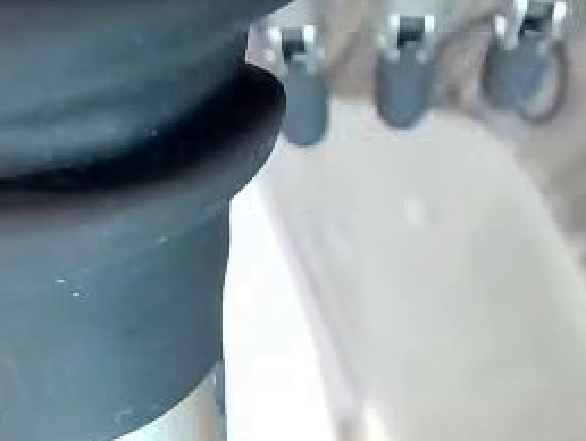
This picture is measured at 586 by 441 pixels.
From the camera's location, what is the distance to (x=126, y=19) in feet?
0.161

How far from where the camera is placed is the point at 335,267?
600 millimetres

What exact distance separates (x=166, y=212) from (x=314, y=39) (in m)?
0.111

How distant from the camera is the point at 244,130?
6.4 centimetres

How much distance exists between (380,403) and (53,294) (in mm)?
532

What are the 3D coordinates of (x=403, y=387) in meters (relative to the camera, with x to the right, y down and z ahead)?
(0.093, 0.141, 0.578)

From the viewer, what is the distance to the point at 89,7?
0.155ft

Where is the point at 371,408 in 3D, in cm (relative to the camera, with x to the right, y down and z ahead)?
(6.4, 15.1, 55.6)

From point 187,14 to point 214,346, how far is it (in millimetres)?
36

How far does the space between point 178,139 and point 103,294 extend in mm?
14

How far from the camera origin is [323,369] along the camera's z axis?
554 mm

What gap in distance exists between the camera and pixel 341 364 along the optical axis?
0.562 metres

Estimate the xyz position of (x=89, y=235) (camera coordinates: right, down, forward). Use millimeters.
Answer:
(-16, 1, 56)

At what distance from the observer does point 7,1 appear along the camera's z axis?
4.6cm

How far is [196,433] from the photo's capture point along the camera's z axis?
0.075m

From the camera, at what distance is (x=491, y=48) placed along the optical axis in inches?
6.81

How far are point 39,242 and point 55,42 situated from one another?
16mm
